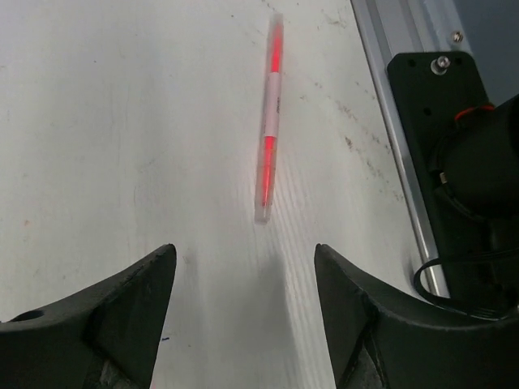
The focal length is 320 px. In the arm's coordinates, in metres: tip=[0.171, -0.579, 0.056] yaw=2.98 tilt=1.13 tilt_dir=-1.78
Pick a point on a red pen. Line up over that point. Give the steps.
Red pen: at (272, 87)
Where the gripper would land: (242, 257)
Gap right in the image ≈ 0.018 m
Gap up in the image ≈ 0.117 m
Image right, in the arm's axes = (cos(yaw), sin(yaw)) = (cos(2.98), sin(2.98)) = (-0.987, 0.161)
Image up, in the arm's axes = (-sin(yaw), cos(yaw)) = (-0.161, -0.987)
Move = gap right × image right + gap up × image up = 0.018 × (-0.987, 0.161) + 0.117 × (-0.161, -0.987) = (-0.037, -0.113) m
Target = tip + move = (0.171, -0.579) + (-0.037, -0.113) = (0.134, -0.692) m
Length of the move = √((-0.037)² + (-0.113)²) = 0.119 m
Lined up before moving (within 0.02 m)? 0.119 ≥ 0.02, so no
